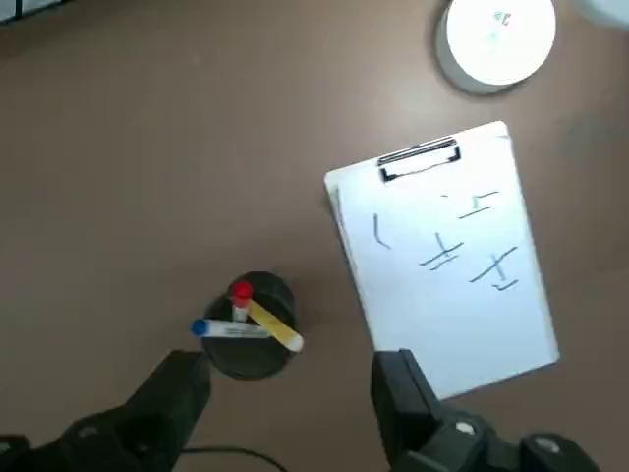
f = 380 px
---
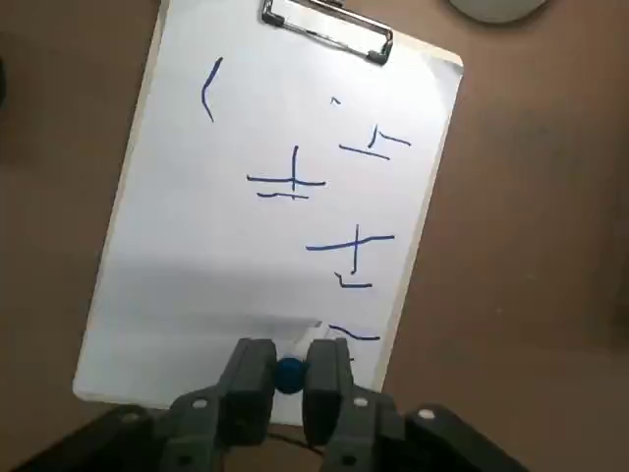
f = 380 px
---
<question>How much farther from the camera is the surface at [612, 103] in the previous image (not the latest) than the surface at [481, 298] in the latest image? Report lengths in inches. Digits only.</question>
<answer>5.1</answer>
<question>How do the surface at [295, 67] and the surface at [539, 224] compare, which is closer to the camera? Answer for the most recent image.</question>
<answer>surface at [295, 67]</answer>
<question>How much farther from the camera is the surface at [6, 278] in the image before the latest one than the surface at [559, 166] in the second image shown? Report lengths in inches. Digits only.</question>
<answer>4.0</answer>
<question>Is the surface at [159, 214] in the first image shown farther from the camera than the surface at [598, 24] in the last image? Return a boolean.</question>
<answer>True</answer>
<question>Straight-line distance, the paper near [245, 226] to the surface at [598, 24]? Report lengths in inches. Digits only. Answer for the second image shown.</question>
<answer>13.4</answer>
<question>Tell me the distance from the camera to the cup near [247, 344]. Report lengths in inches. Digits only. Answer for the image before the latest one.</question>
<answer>14.8</answer>
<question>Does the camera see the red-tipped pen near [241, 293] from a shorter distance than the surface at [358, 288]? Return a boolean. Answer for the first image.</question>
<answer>True</answer>
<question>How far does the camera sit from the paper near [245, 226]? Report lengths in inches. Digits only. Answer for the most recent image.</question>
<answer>10.7</answer>
